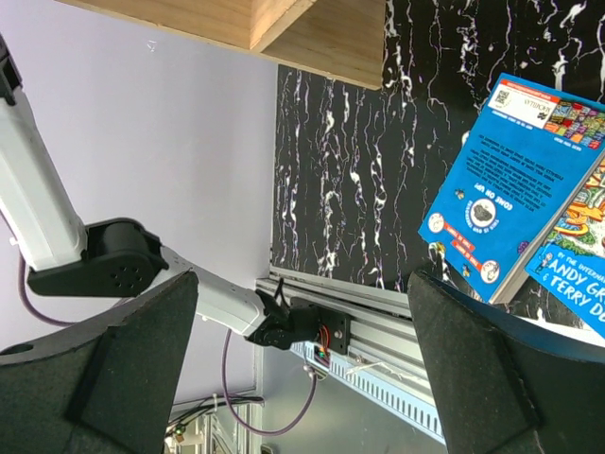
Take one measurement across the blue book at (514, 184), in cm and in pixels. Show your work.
Real span ≈ 19.5 cm
Edges: (464, 277), (564, 93)
Span in the image = √((564 - 464)² + (277 - 93)²) = 209 px
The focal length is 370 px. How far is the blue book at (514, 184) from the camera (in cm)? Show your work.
Distance = focal length × real span / span in the image = 370 × 19.5 / 209 = 34.5 cm
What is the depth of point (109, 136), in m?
0.788
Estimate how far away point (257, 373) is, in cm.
93.9
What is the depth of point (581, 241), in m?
0.305
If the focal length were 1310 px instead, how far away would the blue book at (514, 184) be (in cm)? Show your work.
Distance = focal length × real span / span in the image = 1310 × 19.5 / 209 = 122.2 cm
